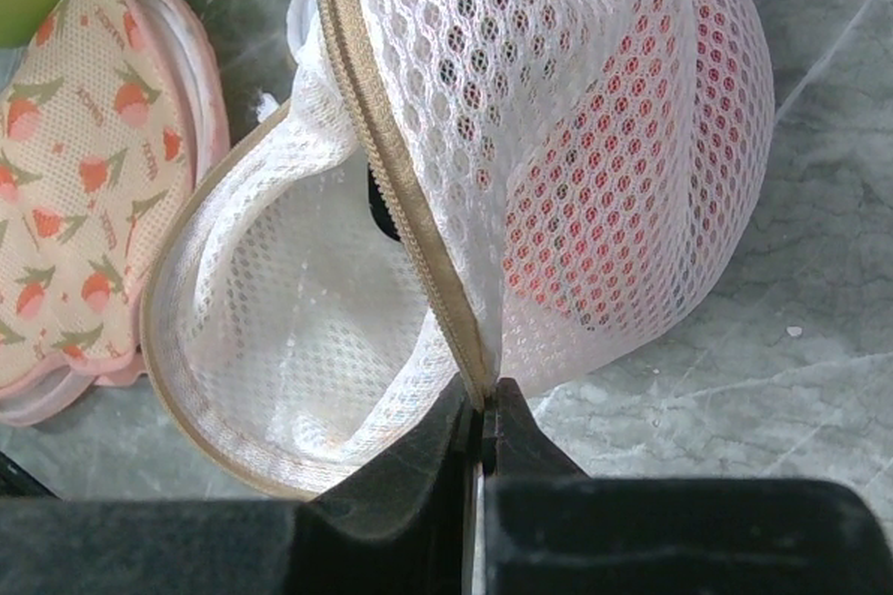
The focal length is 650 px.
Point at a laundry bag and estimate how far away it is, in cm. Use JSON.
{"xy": [538, 84], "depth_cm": 11.5}
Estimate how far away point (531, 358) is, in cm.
17.0
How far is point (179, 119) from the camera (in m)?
0.295
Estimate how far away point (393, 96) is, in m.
0.101
